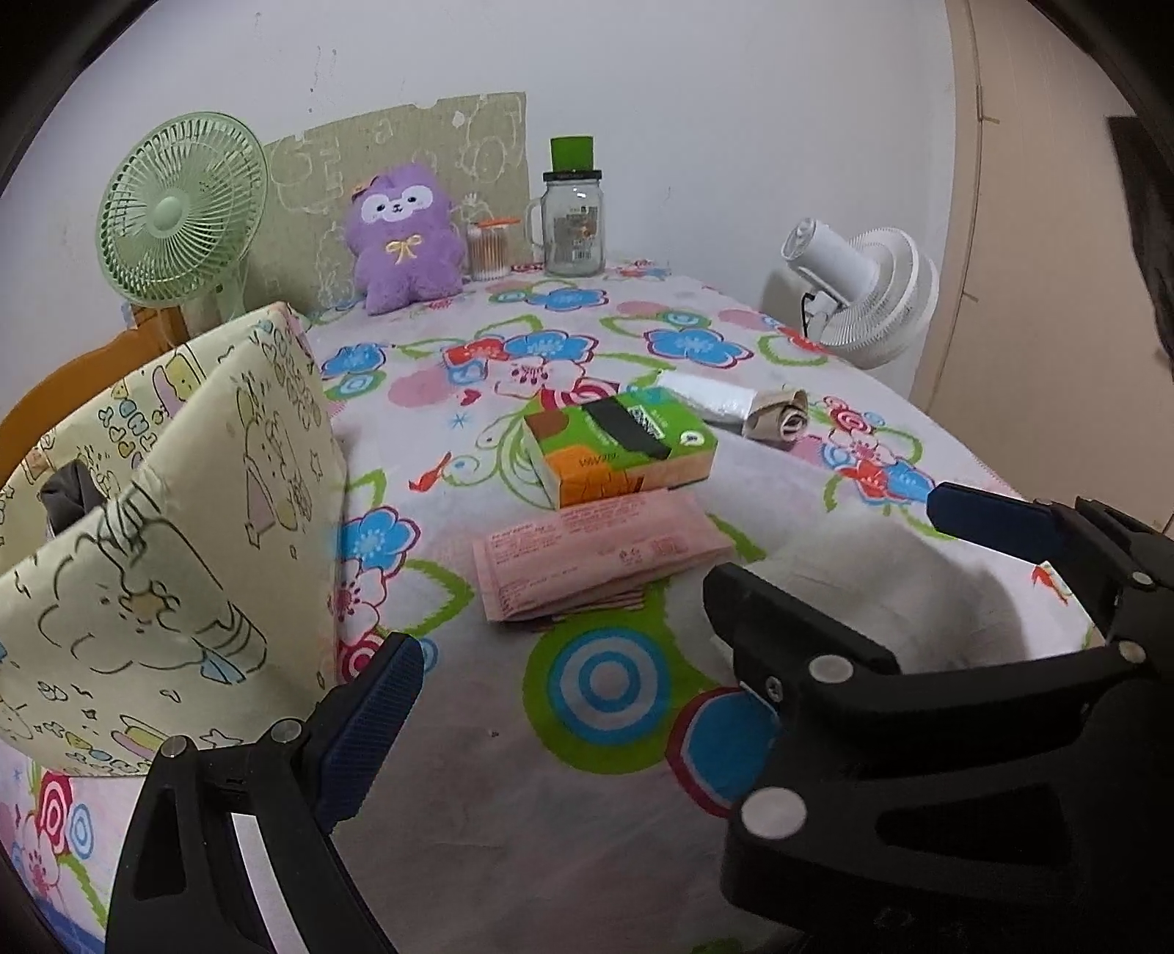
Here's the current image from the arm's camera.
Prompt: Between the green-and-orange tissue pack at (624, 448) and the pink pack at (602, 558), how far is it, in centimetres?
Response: 5.0

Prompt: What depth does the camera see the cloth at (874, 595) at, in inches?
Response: 4.7

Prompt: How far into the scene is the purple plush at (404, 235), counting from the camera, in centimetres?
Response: 41.8

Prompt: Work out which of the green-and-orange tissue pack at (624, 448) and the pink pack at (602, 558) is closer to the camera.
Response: pink pack

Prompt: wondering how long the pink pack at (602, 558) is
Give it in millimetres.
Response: 91

